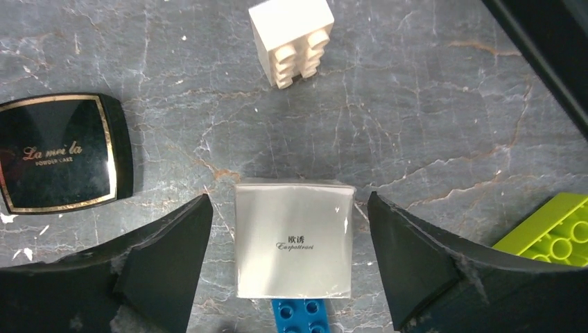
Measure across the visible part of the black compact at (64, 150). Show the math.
Actual size ≈ 6.5 cm
Edge pixels: (61, 94), (68, 210)
Size in pixels = √((68 − 61)² + (210 − 94)²) = 116 px
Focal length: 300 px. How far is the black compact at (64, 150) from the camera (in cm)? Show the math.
Depth = focal length × actual size / size in pixels = 300 × 6.5 / 116 = 16.8 cm
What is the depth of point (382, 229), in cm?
12.7
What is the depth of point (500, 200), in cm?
19.6
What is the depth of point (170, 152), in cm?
18.6
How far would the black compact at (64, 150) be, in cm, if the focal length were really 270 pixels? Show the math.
Depth = focal length × actual size / size in pixels = 270 × 6.5 / 116 = 15.1 cm
